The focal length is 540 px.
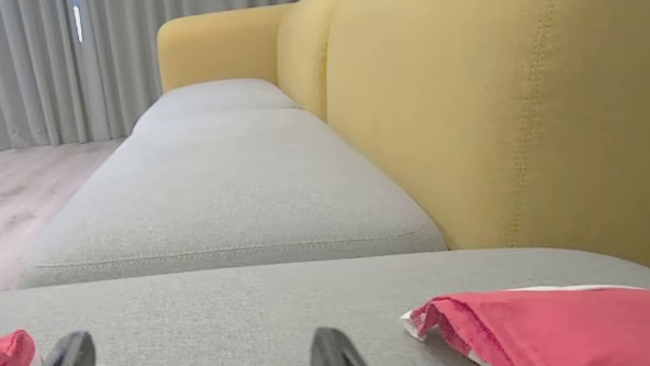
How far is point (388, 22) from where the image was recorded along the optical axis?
3.564ft

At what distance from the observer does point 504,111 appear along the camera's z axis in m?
0.664

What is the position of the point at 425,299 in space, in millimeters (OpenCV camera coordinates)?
(73, 85, 413)

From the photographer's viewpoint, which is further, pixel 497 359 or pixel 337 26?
pixel 337 26

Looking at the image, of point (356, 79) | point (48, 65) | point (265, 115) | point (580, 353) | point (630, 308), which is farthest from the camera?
point (48, 65)

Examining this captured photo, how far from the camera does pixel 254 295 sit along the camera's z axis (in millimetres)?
417

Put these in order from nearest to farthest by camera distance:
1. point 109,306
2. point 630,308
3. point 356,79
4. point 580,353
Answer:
point 580,353 < point 630,308 < point 109,306 < point 356,79

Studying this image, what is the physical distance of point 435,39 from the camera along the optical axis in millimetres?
840

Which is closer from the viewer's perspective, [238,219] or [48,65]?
[238,219]

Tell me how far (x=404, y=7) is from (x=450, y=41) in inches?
9.05

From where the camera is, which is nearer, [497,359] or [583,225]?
[497,359]

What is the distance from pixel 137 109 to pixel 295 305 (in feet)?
11.485

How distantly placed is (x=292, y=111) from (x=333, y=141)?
0.423 metres

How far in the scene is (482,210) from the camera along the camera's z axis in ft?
2.308

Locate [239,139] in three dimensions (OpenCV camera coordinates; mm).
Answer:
(-175, -91, 1150)

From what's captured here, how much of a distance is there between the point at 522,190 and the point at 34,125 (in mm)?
3595

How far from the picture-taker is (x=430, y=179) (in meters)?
0.825

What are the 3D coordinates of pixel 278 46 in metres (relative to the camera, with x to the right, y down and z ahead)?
(-0.235, -0.635, 2.785)

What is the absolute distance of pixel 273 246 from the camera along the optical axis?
664 mm

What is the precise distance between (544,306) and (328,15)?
1.513 metres

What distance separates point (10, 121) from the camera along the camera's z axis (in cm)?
346.9

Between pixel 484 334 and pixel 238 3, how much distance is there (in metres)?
3.594

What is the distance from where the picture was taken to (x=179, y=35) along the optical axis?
279.0 cm
